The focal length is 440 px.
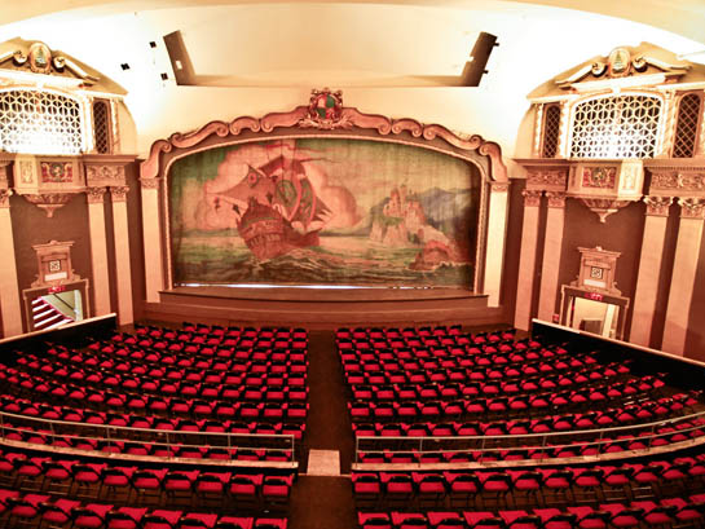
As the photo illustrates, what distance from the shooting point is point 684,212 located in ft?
41.6

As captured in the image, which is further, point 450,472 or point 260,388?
point 260,388

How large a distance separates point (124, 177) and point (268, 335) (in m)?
7.60

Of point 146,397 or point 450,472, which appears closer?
point 450,472

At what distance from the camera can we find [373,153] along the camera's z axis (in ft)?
52.3

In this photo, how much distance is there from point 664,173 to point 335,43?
10.2 meters

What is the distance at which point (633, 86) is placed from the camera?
12956 millimetres

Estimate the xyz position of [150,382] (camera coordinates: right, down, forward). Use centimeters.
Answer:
(-470, 269, 996)

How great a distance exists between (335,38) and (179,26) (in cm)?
461

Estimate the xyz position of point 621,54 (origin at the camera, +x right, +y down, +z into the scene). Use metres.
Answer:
(7.77, -6.15, 12.87)

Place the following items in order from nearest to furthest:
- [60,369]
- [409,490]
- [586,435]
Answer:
[409,490], [586,435], [60,369]

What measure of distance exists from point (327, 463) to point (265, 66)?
11.8m

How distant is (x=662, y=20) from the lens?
9.91 meters

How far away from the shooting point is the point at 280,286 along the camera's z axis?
54.8ft

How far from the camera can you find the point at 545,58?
13.5 metres

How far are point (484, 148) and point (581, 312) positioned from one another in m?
6.50

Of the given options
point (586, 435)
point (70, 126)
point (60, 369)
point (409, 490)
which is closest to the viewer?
point (409, 490)

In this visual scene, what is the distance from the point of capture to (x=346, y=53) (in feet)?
44.0

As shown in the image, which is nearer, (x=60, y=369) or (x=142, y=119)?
(x=60, y=369)

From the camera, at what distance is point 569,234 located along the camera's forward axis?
15098mm

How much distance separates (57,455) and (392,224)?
1221cm

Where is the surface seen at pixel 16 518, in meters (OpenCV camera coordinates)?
(-4.89, 3.65, 6.24)

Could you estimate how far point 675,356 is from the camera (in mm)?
12662
